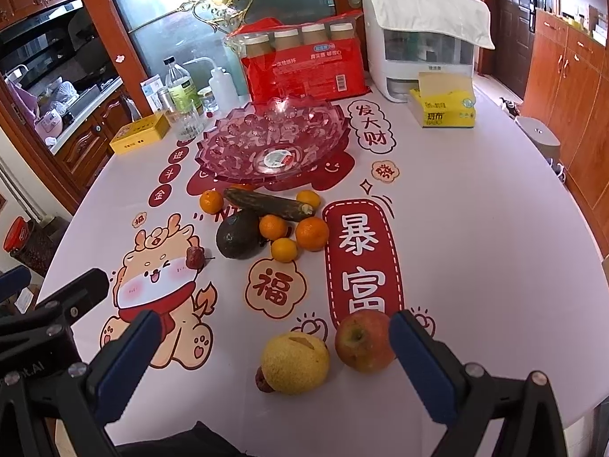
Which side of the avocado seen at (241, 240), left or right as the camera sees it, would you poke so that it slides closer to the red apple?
Left.
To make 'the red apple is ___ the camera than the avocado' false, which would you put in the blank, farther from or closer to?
Farther from.
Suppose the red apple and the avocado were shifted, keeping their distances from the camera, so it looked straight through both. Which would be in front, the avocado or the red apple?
The red apple.
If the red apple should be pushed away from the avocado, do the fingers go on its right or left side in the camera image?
Left.
